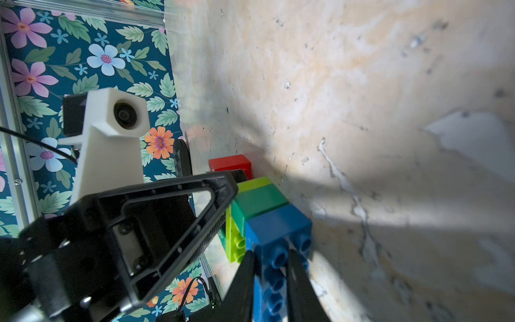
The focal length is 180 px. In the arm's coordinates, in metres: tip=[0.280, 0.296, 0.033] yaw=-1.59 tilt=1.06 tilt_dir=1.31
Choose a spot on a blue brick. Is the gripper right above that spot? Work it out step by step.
Blue brick: at (278, 223)
Where the gripper would land: (302, 243)
Gap right in the image ≈ 0.000 m
Gap up in the image ≈ 0.017 m
Image right, in the arm's axes = (cos(yaw), sin(yaw)) = (cos(-1.59), sin(-1.59)) = (-0.019, -1.000)
Image up, in the arm's axes = (-sin(yaw), cos(yaw)) = (1.000, -0.019)
Move = gap right × image right + gap up × image up = 0.000 × (-0.019, -1.000) + 0.017 × (1.000, -0.019) = (0.017, 0.000) m
Goal = tip + move = (0.280, 0.296) + (0.017, 0.000) = (0.297, 0.296) m
Distance to move = √(0.017² + 0.000²) = 0.017 m
Lined up (within 0.02 m)? 0.017 < 0.02, so yes
